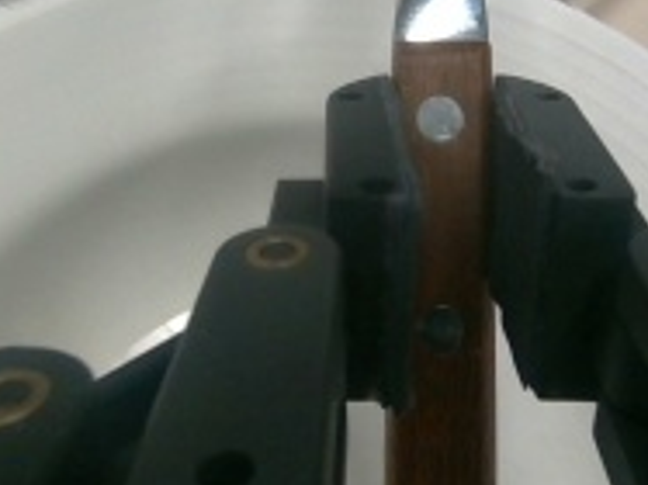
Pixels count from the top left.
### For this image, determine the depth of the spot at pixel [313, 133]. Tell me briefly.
The camera is separated from the spot at pixel [313, 133] by 5.6 inches.

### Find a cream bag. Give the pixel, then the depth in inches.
I can't see the cream bag here.

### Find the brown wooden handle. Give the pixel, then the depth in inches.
[455, 334], 3.9 inches

